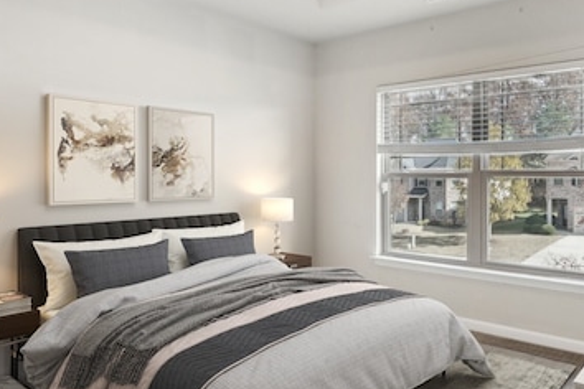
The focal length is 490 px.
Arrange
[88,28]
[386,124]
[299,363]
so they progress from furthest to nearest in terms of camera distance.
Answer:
[386,124] > [88,28] > [299,363]

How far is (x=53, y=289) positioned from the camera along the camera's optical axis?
310 centimetres

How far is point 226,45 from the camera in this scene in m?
4.34

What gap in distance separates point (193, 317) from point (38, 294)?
1388mm

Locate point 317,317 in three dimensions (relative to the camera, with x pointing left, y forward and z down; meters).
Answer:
(-0.14, 2.44, 0.61)

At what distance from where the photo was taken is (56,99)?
340 centimetres

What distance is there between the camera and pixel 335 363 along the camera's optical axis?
84.8 inches

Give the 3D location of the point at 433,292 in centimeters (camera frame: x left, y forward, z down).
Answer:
(-127, 424, 87)

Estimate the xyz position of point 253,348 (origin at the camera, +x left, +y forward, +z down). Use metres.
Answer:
(0.15, 2.11, 0.65)

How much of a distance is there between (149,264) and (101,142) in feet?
3.25

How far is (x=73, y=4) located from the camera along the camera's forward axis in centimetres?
349

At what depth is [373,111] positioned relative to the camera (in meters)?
4.59

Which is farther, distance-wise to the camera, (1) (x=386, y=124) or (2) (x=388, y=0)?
(1) (x=386, y=124)

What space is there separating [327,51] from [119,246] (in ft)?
9.39

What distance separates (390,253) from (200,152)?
6.55ft

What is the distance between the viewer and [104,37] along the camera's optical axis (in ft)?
11.9

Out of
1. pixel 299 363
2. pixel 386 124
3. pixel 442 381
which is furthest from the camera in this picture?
pixel 386 124

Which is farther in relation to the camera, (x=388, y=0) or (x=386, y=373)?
(x=388, y=0)

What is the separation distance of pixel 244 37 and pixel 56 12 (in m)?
1.56

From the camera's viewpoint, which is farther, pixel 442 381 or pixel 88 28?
pixel 88 28

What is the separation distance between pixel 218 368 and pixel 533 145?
114 inches

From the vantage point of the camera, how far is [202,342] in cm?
218

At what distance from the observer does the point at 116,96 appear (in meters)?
3.71
